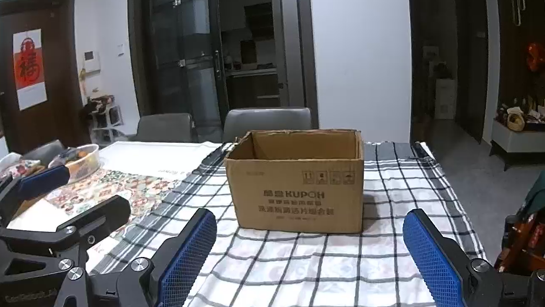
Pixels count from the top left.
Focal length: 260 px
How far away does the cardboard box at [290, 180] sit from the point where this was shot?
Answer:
41.1cm.
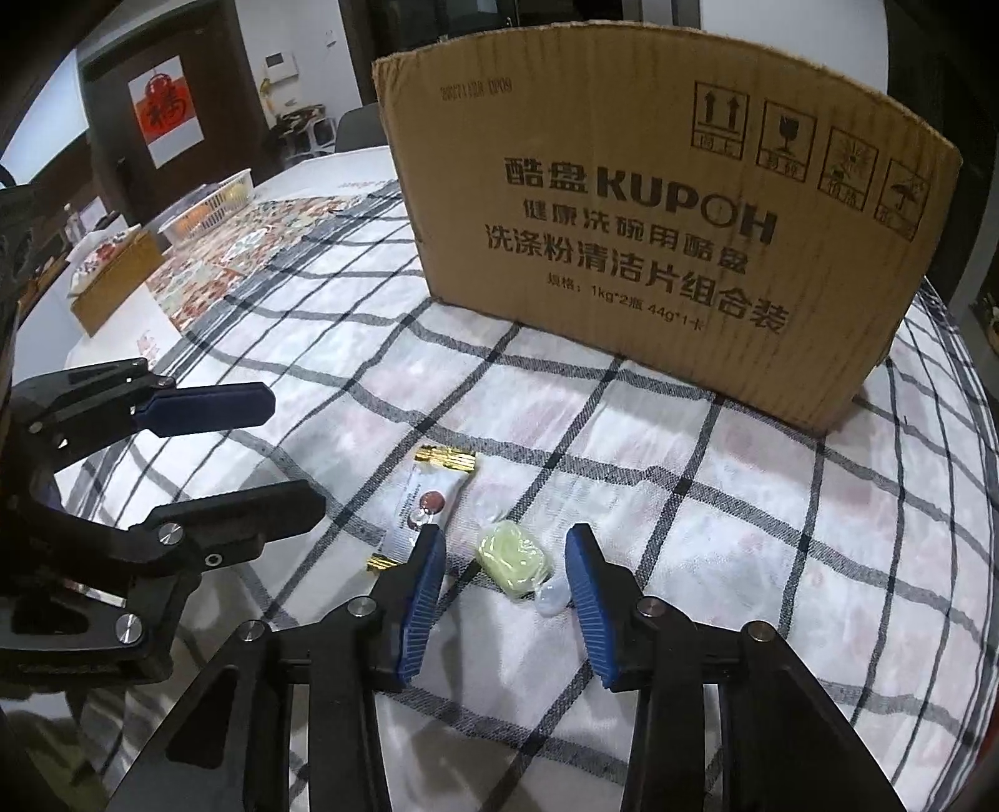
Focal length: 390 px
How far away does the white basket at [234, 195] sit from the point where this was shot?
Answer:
55.7cm.
